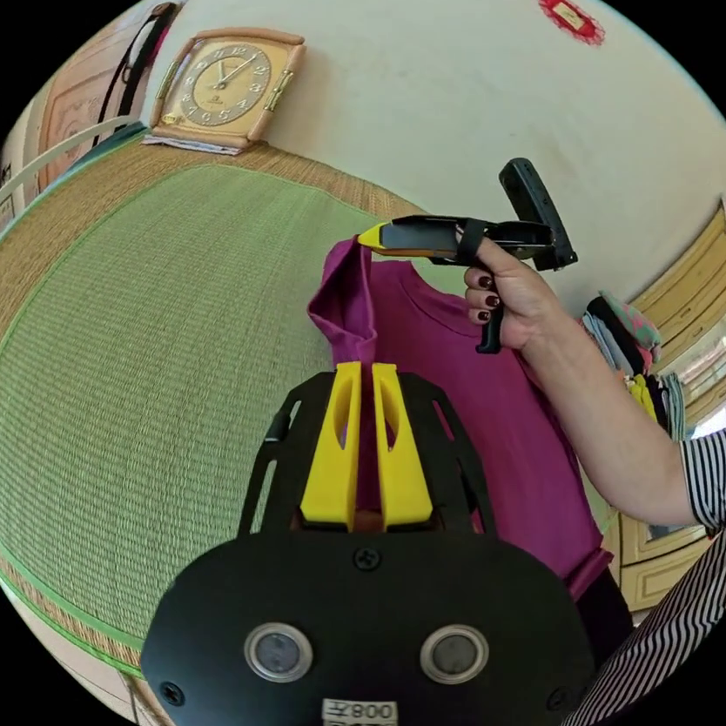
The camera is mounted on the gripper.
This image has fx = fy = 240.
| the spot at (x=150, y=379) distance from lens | 177 mm |
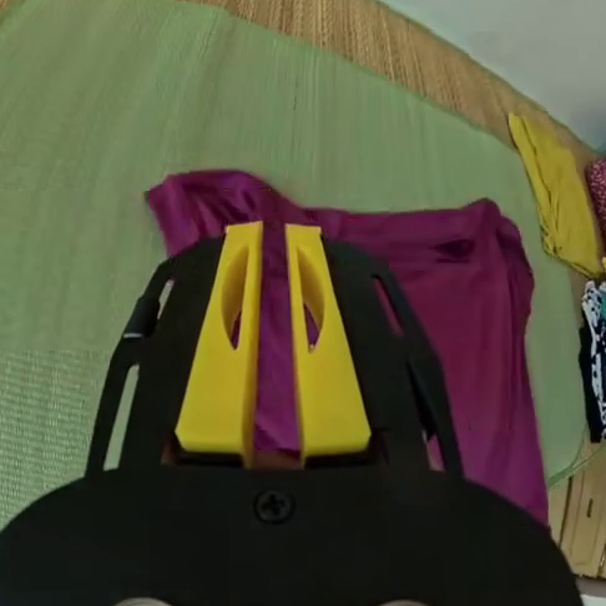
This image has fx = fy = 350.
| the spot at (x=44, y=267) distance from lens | 254 mm |
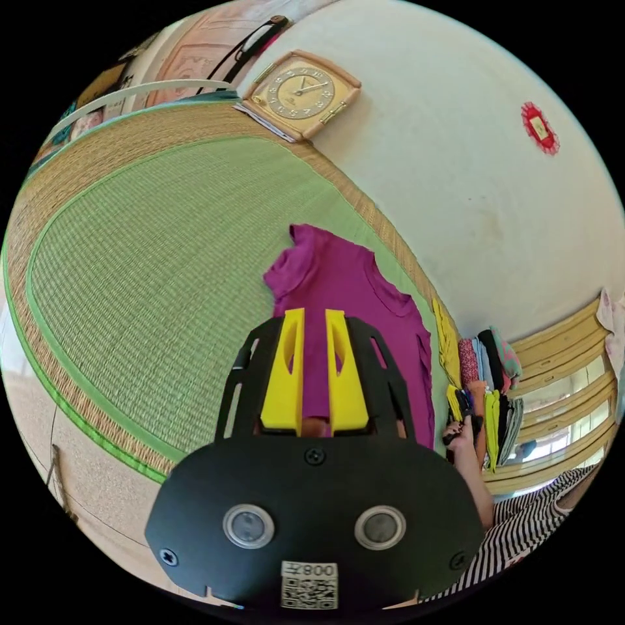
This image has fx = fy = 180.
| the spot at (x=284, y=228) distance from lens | 305 mm |
